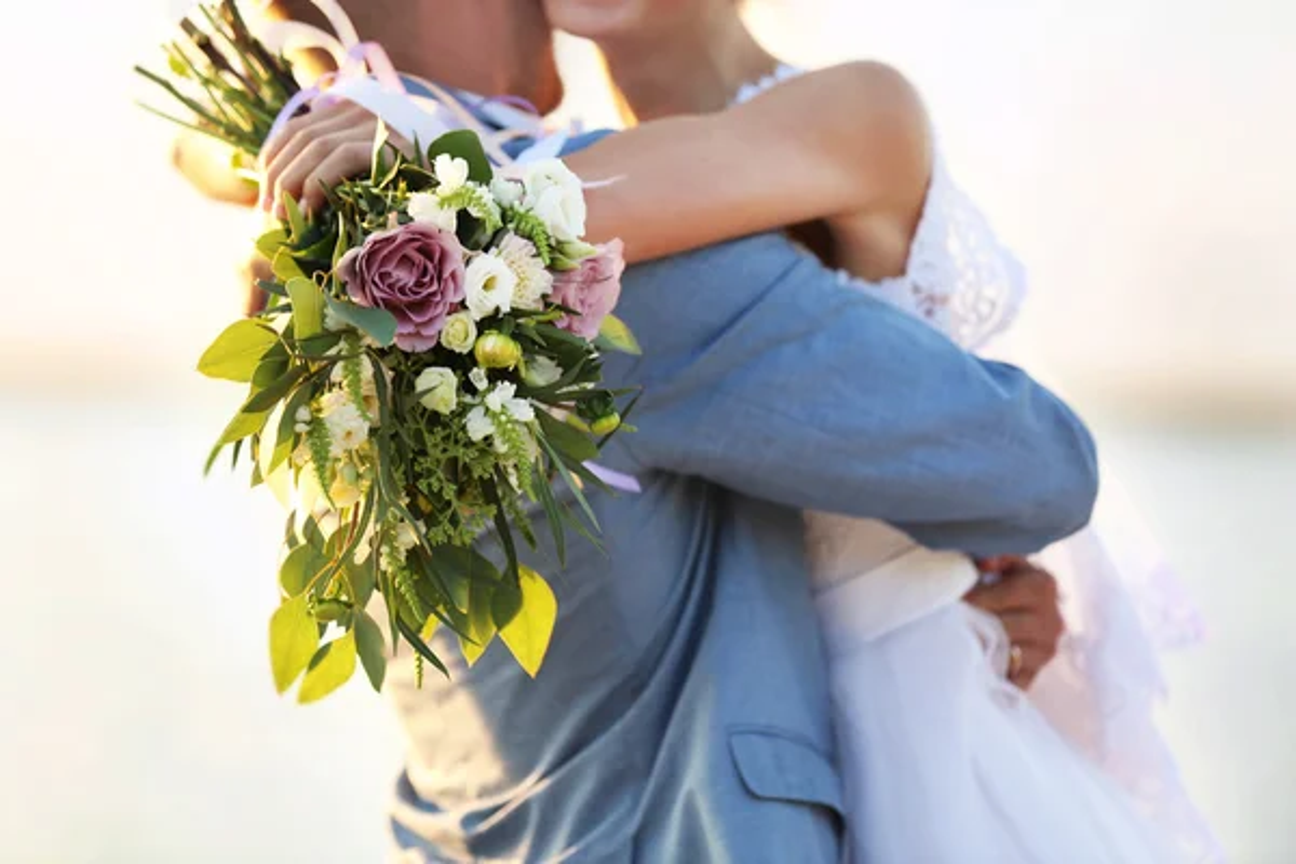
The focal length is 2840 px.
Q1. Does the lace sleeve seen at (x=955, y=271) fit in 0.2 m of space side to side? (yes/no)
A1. yes

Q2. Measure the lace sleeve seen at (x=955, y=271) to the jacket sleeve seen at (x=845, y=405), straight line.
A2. Just about 0.19 m.

